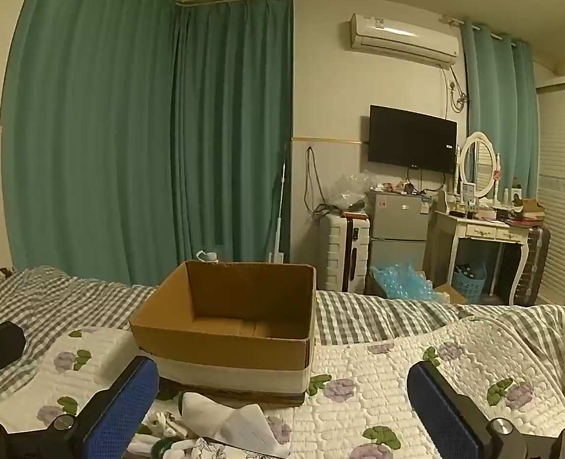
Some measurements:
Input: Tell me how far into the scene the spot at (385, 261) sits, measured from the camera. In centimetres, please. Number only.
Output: 180
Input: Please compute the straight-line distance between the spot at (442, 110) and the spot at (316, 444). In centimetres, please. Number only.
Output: 237
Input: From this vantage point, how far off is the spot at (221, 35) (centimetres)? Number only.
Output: 195
